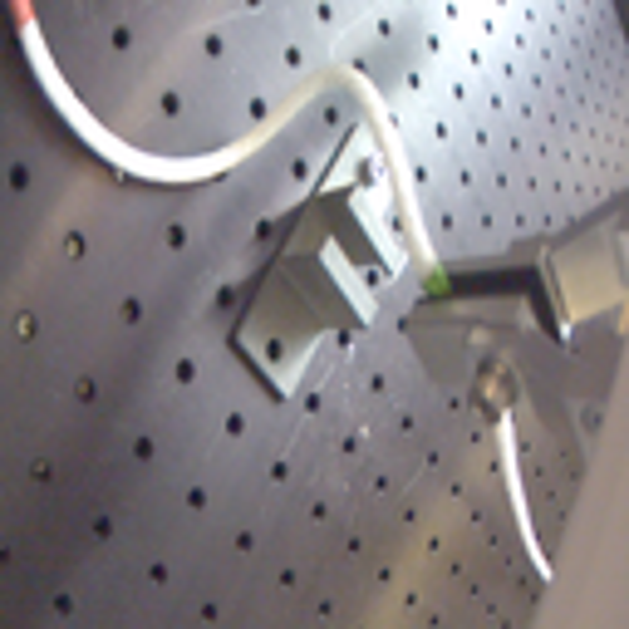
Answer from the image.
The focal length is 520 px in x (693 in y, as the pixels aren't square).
Question: farther from camera: point [469, 592] or point [208, 292]?
Answer: Point [469, 592]

Question: Depth to point [538, 223], please.
Answer: 30.4 cm

Question: Depth estimate for point [469, 557], please.
Answer: 27.2 cm

Question: Out of point [174, 110] and point [312, 140], which one is the farther away?
Answer: Point [312, 140]

Question: So how far away from us is point [95, 105] in this picture?
Answer: 15.1 cm

Question: Taking depth into account, what's the distance between point [312, 140] and point [95, 105]?
Answer: 8.5 cm

